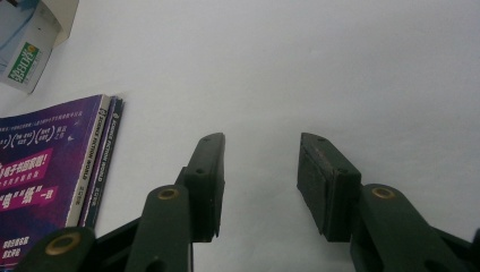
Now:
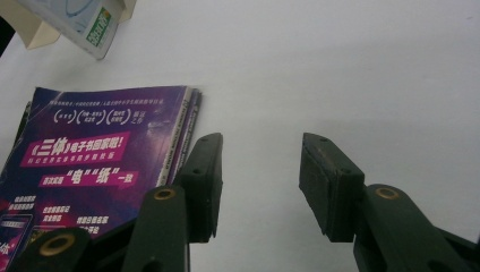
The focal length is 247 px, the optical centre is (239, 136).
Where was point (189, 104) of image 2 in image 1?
[108, 112]
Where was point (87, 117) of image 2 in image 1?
[20, 139]
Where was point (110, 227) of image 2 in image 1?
[30, 246]
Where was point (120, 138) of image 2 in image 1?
[44, 156]
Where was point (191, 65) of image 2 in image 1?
[118, 73]
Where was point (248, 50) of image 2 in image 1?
[165, 50]
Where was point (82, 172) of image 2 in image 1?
[11, 196]
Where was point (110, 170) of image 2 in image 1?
[34, 189]
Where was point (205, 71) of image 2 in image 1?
[129, 78]
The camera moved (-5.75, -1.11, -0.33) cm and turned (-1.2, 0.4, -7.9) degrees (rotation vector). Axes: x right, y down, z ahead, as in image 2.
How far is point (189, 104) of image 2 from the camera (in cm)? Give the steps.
Same point in image 1: (108, 112)
Lens distortion: small
Without the rotation = (108, 112) rotated by (1.2, -0.4, 7.9) degrees = (110, 89)
Shift in x = 110 - 189 = -79 px
Pixels from centre = 110 - 239 = -129 px
Depth = (focal length * move right - pixels from centre * move ahead) / shift = (247 * (-5.75) - (-129) * (-0.33)) / (-79) = (-1420.25 - 42.57) / (-79) = -1462.82 / (-79) = 18.5 cm
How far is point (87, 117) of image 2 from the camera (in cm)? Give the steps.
Same point in image 1: (20, 139)
Lens distortion: small
Without the rotation = (20, 139) rotated by (1.2, -0.4, 7.9) degrees = (19, 103)
Shift in x = 19 - 87 = -68 px
Pixels from centre = 19 - 239 = -220 px
Depth = (focal length * move right - pixels from centre * move ahead) / shift = (247 * (-5.75) - (-220) * (-0.33)) / (-68) = (-1420.25 - 72.6) / (-68) = -1492.85 / (-68) = 22.0 cm
